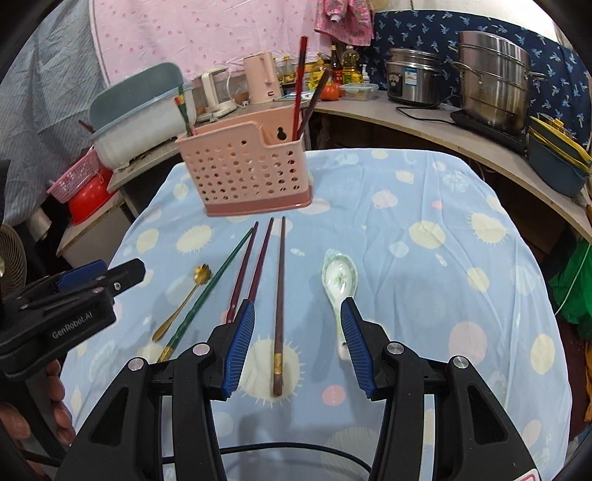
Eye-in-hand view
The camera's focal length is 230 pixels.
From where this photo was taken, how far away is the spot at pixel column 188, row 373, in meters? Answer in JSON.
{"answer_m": 0.062}
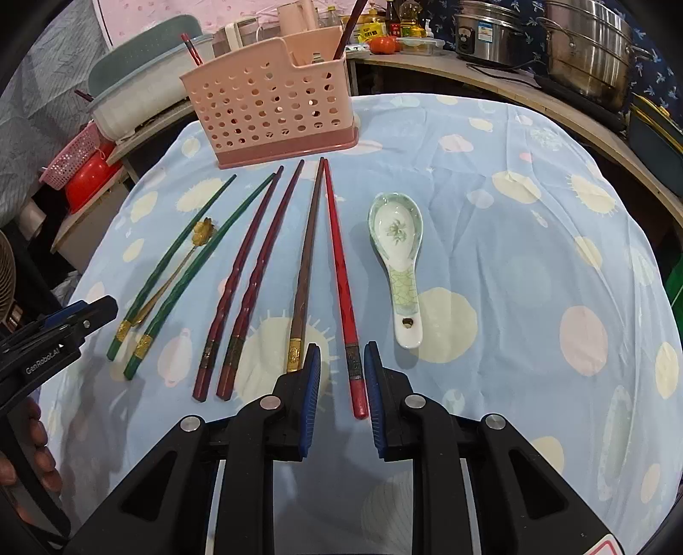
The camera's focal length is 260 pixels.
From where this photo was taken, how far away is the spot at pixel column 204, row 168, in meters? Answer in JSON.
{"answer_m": 0.308}
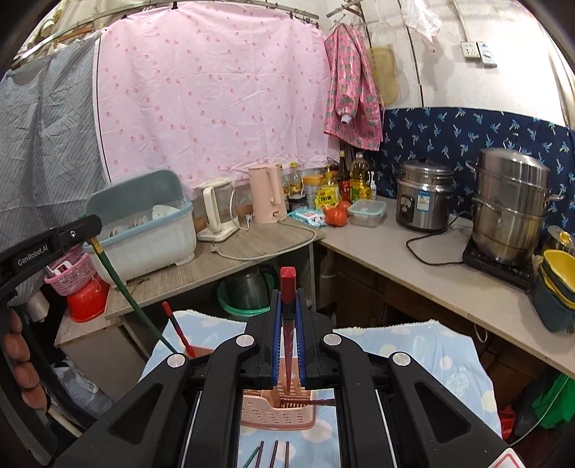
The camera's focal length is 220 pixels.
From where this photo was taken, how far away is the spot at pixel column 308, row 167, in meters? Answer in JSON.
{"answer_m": 1.173}
